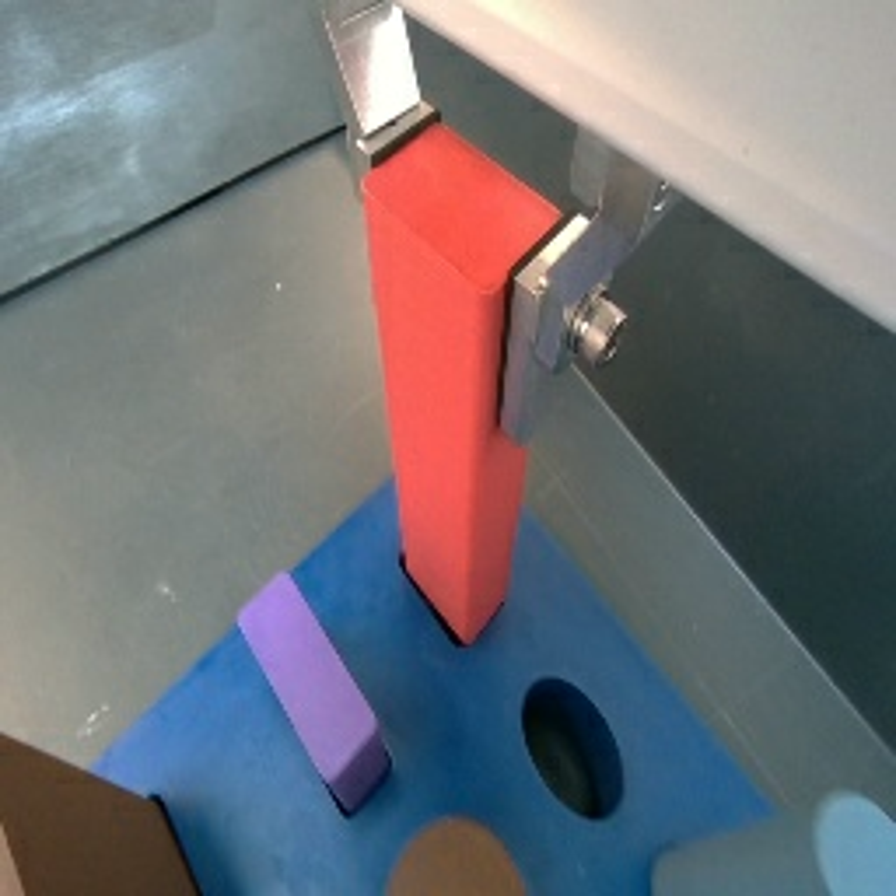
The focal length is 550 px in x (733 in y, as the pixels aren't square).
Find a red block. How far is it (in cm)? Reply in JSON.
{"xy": [446, 225], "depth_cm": 11.8}
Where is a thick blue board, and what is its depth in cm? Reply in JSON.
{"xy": [250, 813], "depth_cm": 20.3}
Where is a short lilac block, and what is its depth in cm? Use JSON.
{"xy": [341, 733], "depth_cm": 16.7}
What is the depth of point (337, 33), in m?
0.12
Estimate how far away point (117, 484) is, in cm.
31.8
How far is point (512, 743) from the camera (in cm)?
21.5
